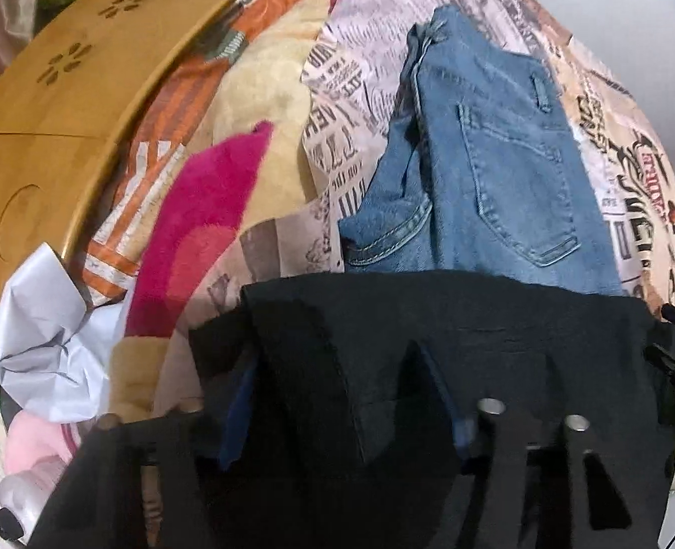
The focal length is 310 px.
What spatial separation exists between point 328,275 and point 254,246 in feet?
0.107

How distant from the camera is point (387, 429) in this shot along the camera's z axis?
9.9cm

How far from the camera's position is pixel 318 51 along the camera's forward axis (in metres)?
0.212

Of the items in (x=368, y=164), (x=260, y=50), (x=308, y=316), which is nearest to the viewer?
(x=308, y=316)

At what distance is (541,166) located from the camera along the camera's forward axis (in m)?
0.217

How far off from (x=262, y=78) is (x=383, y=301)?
17.6cm

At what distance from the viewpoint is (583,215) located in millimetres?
204

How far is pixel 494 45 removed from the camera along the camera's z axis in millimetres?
234

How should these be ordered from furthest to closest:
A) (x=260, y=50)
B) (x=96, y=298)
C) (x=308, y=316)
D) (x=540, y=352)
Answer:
(x=260, y=50) → (x=96, y=298) → (x=540, y=352) → (x=308, y=316)

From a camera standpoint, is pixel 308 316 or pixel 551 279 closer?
pixel 308 316

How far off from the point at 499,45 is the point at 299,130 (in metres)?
0.352

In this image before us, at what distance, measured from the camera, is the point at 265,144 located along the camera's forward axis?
0.127m

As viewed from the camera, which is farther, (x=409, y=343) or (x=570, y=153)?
(x=570, y=153)

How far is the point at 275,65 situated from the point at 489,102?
0.187m

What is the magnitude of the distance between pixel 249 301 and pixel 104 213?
198mm

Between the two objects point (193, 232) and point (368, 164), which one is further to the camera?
point (368, 164)

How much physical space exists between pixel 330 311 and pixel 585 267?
21.2cm

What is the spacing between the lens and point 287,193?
11.8cm

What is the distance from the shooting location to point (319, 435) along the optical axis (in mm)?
93

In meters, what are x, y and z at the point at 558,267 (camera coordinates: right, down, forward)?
(0.165, -0.004, 0.186)

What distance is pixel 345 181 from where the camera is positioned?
6.04 inches

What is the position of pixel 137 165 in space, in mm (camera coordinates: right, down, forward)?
(-178, -96, 219)

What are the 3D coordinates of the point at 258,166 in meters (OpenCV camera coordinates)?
(-0.034, -0.046, 0.123)
